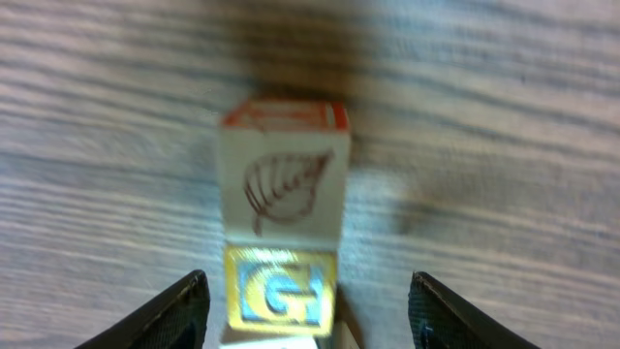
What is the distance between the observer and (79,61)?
9.3 cm

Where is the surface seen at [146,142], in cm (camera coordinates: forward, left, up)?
(10.2, 5.2, 1.0)

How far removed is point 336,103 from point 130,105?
64 millimetres

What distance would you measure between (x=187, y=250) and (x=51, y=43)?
0.258ft

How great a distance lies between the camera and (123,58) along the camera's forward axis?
0.301 ft

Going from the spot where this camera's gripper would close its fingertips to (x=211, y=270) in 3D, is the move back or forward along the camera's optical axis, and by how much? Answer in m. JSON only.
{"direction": "forward", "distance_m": 0.027}

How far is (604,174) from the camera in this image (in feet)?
0.321

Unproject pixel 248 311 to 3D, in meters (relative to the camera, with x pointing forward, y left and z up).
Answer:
(0.086, 0.016, -0.038)

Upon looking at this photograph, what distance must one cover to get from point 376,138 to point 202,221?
67mm

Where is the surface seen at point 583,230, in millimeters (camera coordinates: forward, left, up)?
(106, -95, -20)

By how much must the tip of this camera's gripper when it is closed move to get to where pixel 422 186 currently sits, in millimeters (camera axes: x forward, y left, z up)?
(8, -38, 30)

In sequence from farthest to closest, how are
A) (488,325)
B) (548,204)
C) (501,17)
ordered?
(548,204) > (501,17) > (488,325)

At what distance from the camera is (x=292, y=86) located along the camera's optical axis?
0.092 metres

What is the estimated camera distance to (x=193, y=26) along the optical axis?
3.44 inches

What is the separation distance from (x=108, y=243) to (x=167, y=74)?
2.82 inches

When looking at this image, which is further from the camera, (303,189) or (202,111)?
(202,111)

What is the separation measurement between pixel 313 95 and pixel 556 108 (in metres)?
0.071

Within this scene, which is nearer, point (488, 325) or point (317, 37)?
point (488, 325)

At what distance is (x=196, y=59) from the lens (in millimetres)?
91

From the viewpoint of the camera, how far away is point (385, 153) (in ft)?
0.326

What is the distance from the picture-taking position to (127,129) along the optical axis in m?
0.101

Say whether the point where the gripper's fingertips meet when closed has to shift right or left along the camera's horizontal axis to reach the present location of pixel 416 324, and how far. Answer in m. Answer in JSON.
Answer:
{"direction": "right", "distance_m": 0.031}

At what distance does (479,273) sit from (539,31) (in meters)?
0.082

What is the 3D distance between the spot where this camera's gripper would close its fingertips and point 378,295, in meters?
0.042

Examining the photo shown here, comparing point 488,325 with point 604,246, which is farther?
point 604,246

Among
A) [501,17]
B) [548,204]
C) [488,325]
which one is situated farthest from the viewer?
[548,204]

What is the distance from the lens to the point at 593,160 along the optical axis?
0.096 metres
